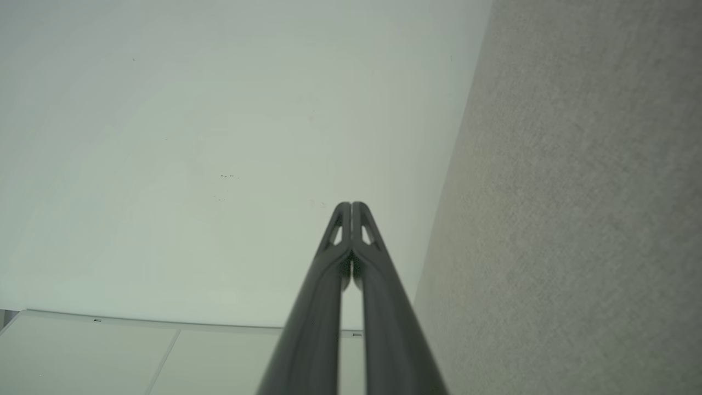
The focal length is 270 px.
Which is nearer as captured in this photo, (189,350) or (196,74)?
(196,74)

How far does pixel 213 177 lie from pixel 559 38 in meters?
0.754

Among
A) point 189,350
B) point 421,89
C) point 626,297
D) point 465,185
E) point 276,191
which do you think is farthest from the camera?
point 189,350

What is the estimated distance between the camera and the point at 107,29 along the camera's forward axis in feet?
1.715

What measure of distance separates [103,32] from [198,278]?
80.1cm

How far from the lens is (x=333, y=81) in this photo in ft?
1.851

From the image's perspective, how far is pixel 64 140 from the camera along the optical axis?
67.8 cm

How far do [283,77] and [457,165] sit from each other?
0.406 m

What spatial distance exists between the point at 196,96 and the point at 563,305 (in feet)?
2.339

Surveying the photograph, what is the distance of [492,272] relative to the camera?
0.258 metres

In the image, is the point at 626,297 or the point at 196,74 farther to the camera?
the point at 196,74

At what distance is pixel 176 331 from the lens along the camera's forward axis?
938 millimetres

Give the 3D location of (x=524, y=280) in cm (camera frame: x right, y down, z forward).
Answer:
(14.1, 7.0, 21.1)

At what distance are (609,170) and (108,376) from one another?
1.202 metres

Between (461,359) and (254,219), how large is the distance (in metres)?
0.660

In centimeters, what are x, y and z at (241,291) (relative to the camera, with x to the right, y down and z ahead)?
(-41.9, 37.8, 103.1)

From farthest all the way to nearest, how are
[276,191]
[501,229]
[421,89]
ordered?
[276,191]
[421,89]
[501,229]

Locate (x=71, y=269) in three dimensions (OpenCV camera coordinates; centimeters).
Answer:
(-101.0, 27.4, 92.0)

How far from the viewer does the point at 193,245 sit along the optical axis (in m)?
0.886

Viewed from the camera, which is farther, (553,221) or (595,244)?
(553,221)

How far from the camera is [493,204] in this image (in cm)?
26.3

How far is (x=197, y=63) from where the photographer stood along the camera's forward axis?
0.556 m

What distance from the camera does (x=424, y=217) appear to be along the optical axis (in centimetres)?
77.9
